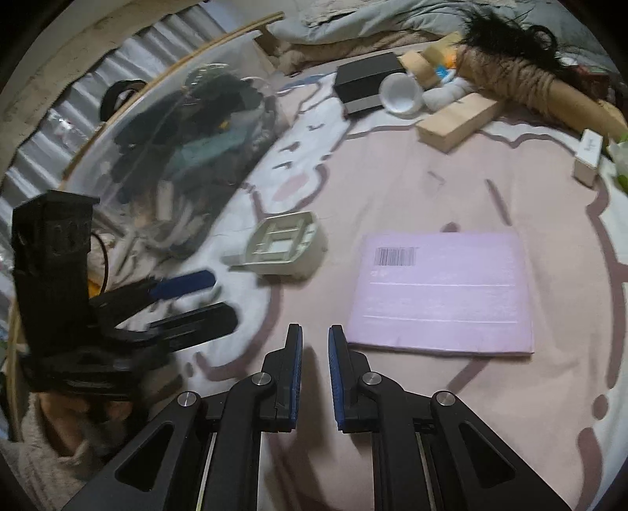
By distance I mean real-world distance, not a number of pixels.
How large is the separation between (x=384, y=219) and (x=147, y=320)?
0.285 meters

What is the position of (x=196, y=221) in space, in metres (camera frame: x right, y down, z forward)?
(-0.166, -0.067, 0.301)

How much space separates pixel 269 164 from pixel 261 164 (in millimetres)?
26

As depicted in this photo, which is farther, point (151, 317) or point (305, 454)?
point (151, 317)

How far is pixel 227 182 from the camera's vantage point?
32.6cm

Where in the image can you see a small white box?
(589, 151)

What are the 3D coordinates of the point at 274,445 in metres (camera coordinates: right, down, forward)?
(-0.023, 0.095, 0.105)

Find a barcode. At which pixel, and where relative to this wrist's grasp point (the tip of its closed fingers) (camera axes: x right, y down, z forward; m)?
[395,256], offset (0.045, -0.044, 0.006)

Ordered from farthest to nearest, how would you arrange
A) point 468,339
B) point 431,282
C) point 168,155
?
point 168,155, point 431,282, point 468,339

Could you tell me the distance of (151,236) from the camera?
27.3 centimetres

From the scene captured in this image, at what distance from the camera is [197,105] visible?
0.233 meters

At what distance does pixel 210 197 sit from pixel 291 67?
704 mm

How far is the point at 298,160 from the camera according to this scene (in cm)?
27.5

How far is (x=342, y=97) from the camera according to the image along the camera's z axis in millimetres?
243

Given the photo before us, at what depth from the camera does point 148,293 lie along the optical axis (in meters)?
0.163

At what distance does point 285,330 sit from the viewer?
0.148 metres

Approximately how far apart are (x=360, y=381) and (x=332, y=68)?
29.30 inches

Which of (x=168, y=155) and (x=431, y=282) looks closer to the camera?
(x=431, y=282)

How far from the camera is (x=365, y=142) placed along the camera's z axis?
0.220m
